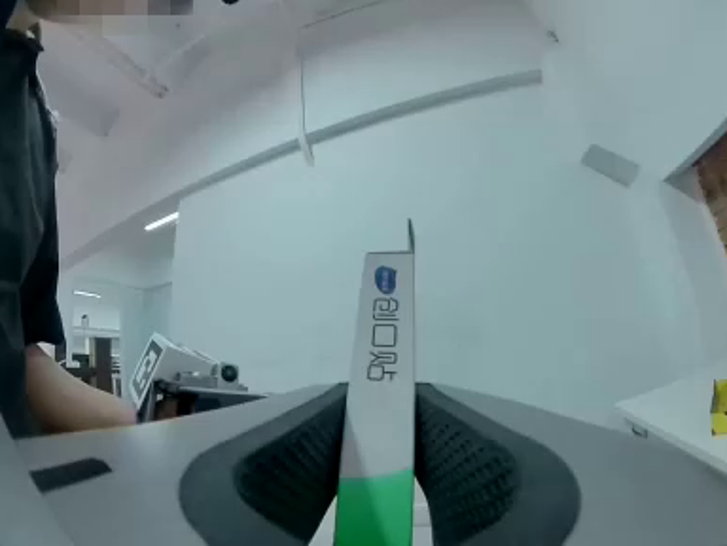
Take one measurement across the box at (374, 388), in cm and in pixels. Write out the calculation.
True size ~ 2.2 cm
Edges: (348, 388), (413, 390)
Apparent size = sqrt((413 - 348)**2 + (390 - 388)**2) = 65 px
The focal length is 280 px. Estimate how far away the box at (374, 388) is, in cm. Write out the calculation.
Depth = focal length * true size / apparent size = 280 * 2.2 / 65 = 9.5 cm
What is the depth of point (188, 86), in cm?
210.7
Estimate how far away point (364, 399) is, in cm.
9.1
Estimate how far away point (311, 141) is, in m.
1.492
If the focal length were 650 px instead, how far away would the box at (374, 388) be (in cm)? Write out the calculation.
Depth = focal length * true size / apparent size = 650 * 2.2 / 65 = 22.0 cm
